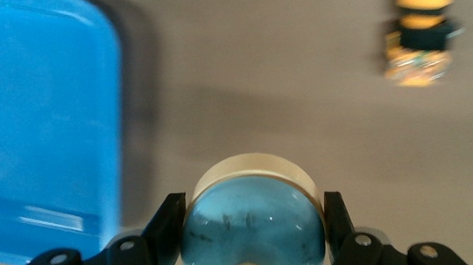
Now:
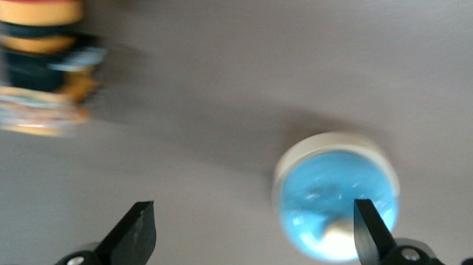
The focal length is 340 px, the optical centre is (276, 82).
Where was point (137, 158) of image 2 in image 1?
[449, 106]
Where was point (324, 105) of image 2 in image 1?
out of view
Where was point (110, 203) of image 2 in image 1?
[421, 146]
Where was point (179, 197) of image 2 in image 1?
out of view
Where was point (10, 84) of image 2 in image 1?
[412, 50]
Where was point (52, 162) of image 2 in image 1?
[381, 118]
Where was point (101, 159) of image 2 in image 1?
[420, 111]
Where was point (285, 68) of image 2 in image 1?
out of view
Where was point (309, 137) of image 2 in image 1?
out of view
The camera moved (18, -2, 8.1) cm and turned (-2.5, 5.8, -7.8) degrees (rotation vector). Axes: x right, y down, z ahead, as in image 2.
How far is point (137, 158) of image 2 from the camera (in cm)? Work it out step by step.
Same point in image 1: (449, 106)
Lens distortion: small
Without the rotation = (449, 106) rotated by (2.5, -5.8, 7.8) degrees = (404, 110)
Shift in x = 404 - 137 = 267 px
Pixels from centre = 404 - 276 = 128 px
Depth = (focal length * move right - pixels from centre * move ahead) / shift = (340 * 18 - 128 * 8.1) / 267 = (6120 - 1036.8) / 267 = 5083.2 / 267 = 19.0 cm
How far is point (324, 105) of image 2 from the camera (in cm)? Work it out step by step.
Same point in image 1: out of view, so can't triangulate
Estimated depth: about 17.4 cm
